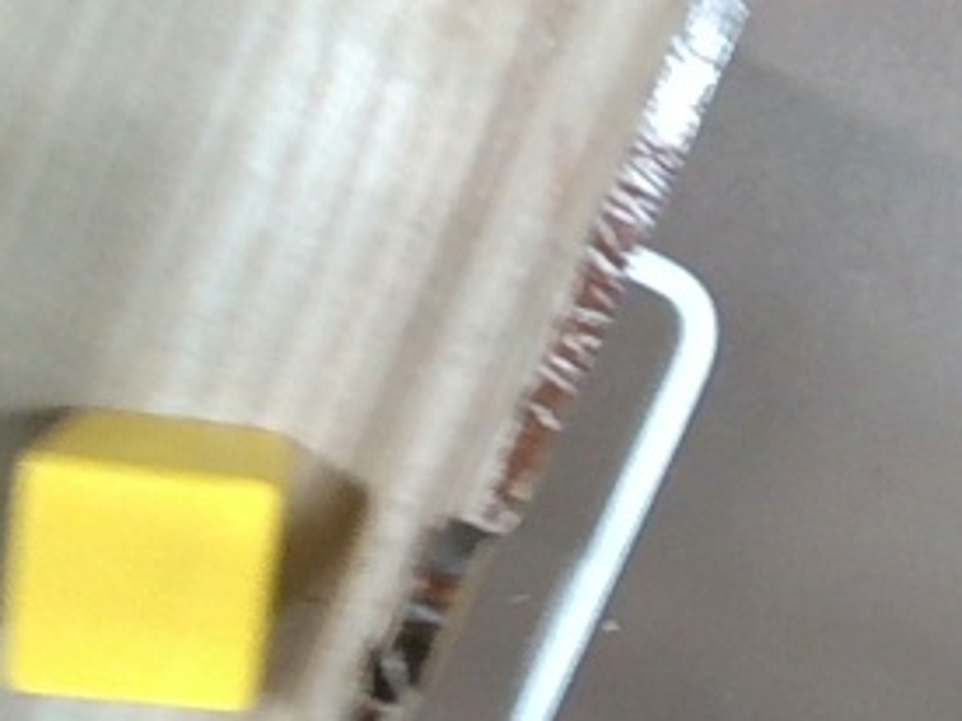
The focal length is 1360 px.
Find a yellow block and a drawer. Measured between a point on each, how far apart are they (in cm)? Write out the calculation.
Yellow block: at (148, 516), depth ≈ 26.3 cm
Drawer: at (313, 26), depth ≈ 29.7 cm
Gap in the image plane ≈ 10.8 cm
Depth gap = 29.7 - 26.3 = 3.4 cm
Straight-line distance = √(gap in the image plane² + depth gap²) = √(10.8² + 3.4²) = 11.3 cm
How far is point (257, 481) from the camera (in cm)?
26.9
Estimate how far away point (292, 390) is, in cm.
31.1
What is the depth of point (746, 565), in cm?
46.5
